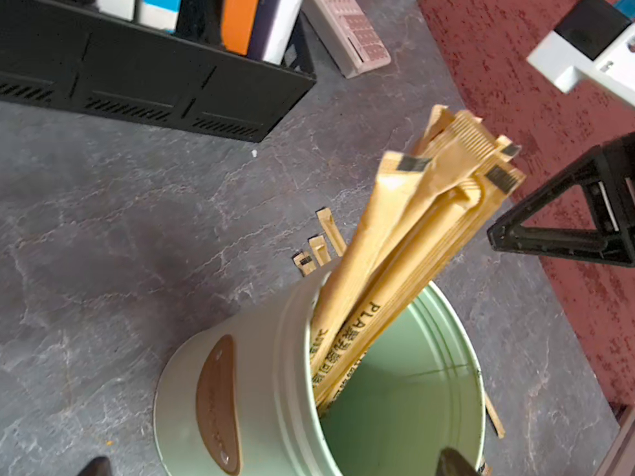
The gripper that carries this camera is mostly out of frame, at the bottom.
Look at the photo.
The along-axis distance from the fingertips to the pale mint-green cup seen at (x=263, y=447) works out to 5.6 cm.
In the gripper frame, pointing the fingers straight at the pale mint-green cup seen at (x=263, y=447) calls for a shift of 0.4 cm left and 6.4 cm down.
